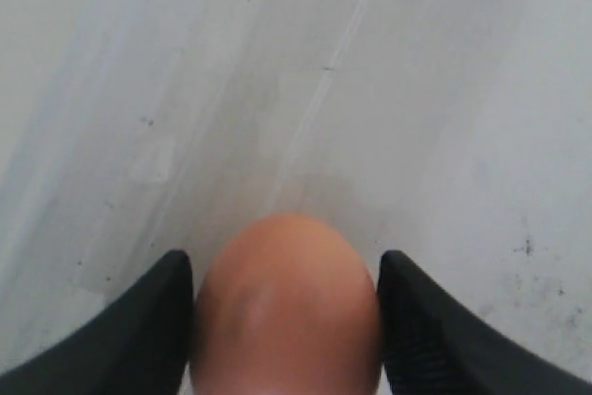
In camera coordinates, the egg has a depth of 9.1 cm.
